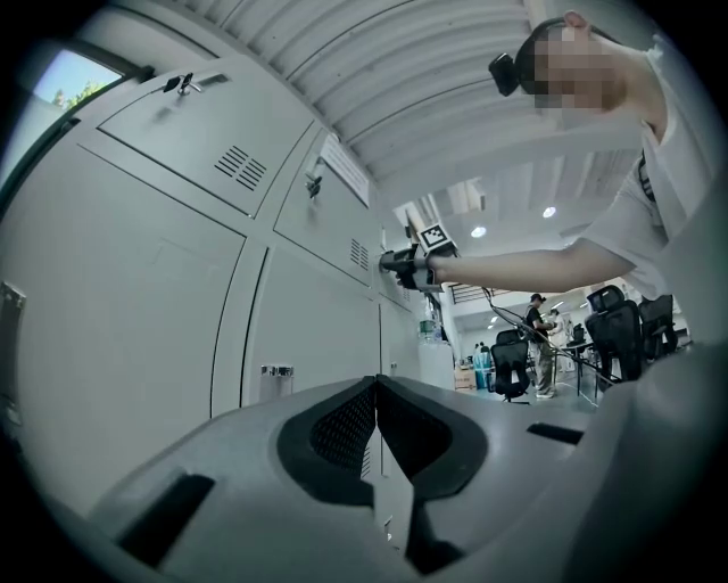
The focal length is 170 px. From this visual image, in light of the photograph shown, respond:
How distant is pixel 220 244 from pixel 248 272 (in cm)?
4.7

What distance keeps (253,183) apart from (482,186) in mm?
5012

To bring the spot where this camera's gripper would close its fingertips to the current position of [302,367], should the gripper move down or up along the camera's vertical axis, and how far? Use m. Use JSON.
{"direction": "down", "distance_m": 0.047}

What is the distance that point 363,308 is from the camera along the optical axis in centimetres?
36.9

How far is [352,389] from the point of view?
0.090 metres

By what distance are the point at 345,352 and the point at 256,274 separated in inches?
7.40

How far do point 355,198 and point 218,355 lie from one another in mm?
474

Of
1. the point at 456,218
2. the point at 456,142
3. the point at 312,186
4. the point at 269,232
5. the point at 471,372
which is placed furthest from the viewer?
the point at 456,218

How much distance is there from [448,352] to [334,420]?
3.132ft

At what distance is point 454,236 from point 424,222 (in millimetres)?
1209

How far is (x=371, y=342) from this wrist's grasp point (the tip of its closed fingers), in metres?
0.259

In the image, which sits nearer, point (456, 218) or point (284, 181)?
point (284, 181)

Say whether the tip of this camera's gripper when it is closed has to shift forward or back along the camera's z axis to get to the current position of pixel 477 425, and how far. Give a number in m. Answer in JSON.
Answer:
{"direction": "back", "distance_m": 0.060}

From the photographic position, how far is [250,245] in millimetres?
189

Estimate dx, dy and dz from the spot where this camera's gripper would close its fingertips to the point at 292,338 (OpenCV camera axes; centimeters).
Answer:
(-10.5, 0.8, 10.3)

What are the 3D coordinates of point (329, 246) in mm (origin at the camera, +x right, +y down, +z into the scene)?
(-72, -88, 320)

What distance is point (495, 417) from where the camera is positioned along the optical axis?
0.052 m

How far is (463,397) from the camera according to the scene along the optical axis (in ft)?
0.243

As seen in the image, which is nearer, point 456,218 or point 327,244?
point 327,244

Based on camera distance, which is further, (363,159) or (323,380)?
(363,159)

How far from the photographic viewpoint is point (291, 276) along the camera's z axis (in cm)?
23.4

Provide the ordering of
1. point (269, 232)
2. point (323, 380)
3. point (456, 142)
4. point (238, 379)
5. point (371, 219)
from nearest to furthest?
point (238, 379), point (269, 232), point (323, 380), point (371, 219), point (456, 142)

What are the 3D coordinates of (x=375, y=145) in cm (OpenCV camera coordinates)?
(8.3, -132.2, 126.6)

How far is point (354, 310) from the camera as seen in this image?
34.0cm

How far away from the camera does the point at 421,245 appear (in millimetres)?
406

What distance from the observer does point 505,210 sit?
3.797m

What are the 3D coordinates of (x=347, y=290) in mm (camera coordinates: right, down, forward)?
(-38, -2, 335)
